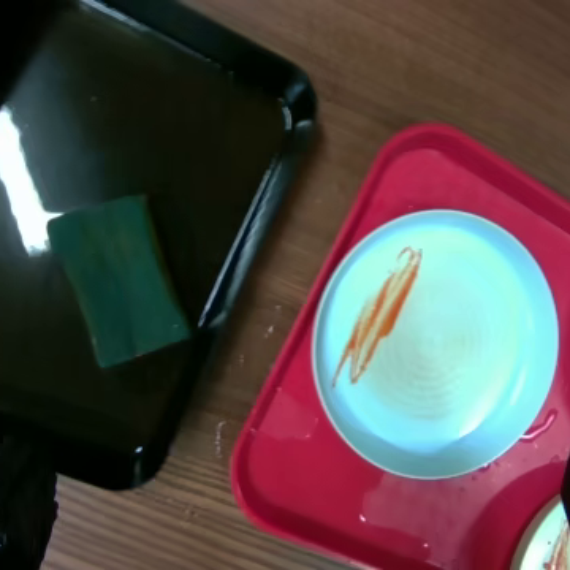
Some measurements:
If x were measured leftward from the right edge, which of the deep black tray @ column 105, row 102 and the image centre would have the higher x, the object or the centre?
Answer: the object
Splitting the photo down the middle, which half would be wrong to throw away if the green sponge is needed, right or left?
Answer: left
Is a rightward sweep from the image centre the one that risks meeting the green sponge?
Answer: no
